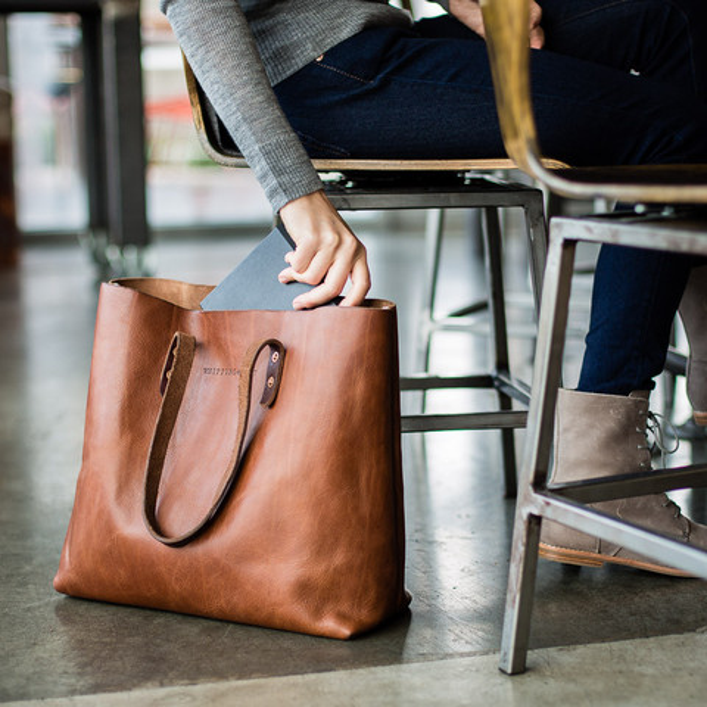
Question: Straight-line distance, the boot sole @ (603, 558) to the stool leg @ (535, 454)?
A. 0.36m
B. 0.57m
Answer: A

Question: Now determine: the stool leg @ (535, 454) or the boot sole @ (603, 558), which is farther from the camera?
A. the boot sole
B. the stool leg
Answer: A

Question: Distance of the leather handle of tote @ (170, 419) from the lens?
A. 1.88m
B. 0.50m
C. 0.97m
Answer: A

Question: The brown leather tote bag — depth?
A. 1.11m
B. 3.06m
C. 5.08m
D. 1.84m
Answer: D

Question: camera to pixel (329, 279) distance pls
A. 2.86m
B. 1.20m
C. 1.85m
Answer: C

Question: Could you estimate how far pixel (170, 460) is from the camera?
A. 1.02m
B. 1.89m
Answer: B

